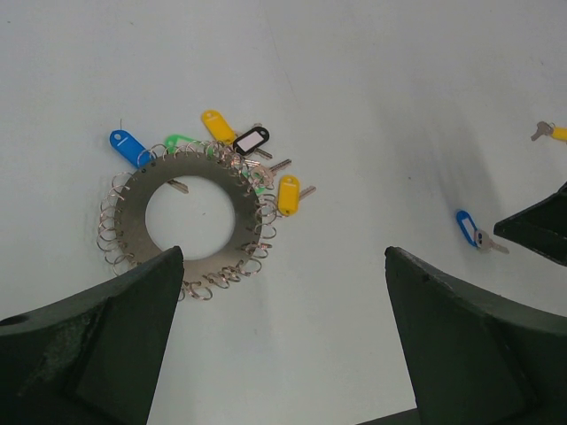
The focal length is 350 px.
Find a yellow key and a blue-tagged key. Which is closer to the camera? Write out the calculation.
Yellow key: pixel (213, 119), depth ≈ 38.0 cm
Blue-tagged key: pixel (465, 221), depth ≈ 43.2 cm
Depths: 38.0 < 43.2
Closer to the camera: yellow key
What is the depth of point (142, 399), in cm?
10.8
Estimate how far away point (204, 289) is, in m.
0.321
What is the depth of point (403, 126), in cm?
46.0
